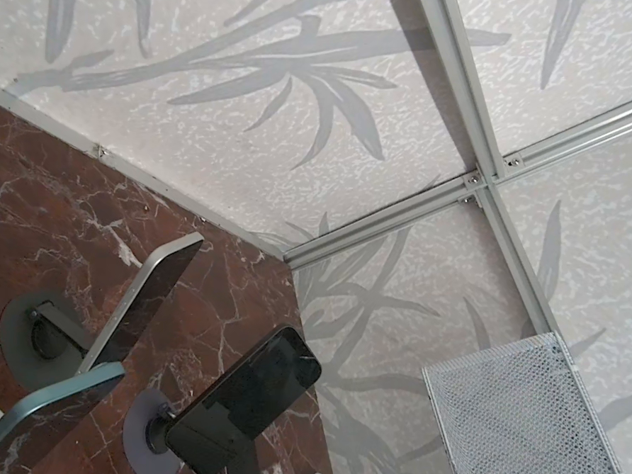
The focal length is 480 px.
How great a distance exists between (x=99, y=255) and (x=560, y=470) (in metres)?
0.652

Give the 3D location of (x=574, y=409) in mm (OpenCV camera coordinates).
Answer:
(336, 217, 705)

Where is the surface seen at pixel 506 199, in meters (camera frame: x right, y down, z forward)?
(0.305, -0.058, 0.850)

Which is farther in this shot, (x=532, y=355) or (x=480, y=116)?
(x=532, y=355)

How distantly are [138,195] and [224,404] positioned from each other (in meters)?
0.275

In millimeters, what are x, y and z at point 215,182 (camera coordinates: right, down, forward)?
(-154, -76, 698)

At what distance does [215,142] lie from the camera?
2.044 ft

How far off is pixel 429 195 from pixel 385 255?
0.125 metres

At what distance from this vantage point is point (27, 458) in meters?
0.252

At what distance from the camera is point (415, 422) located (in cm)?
81.6

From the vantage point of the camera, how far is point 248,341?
0.686 meters

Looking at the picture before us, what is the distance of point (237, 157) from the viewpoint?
66.4cm

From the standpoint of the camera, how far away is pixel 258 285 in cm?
77.5

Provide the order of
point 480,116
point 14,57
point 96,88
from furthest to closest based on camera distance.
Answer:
point 480,116
point 96,88
point 14,57

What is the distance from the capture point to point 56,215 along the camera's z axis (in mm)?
431

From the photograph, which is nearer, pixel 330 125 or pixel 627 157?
pixel 330 125

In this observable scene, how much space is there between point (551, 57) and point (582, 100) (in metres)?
0.136

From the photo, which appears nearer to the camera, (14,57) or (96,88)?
(14,57)

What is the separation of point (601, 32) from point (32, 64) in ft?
2.146

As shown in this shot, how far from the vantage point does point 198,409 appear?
40.3cm

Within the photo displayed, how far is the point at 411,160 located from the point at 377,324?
27.9cm

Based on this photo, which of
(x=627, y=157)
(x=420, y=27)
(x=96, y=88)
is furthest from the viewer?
(x=627, y=157)

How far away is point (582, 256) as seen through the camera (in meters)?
0.785
